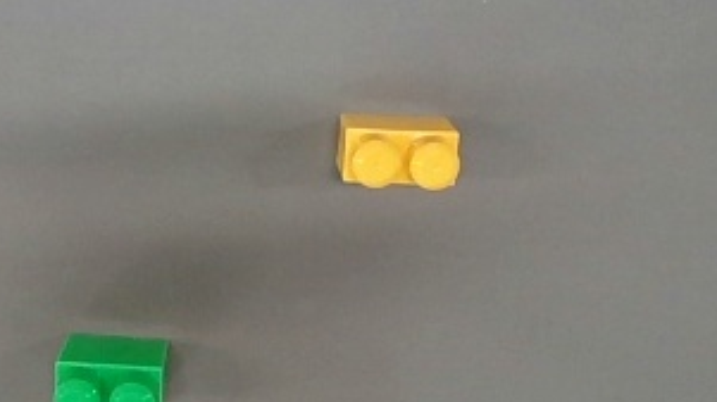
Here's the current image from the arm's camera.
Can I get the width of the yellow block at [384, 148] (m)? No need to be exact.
0.04 m
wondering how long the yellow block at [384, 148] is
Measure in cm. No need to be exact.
6 cm
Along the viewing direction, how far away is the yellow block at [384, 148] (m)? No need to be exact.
0.49 m
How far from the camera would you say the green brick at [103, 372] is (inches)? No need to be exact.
21 in
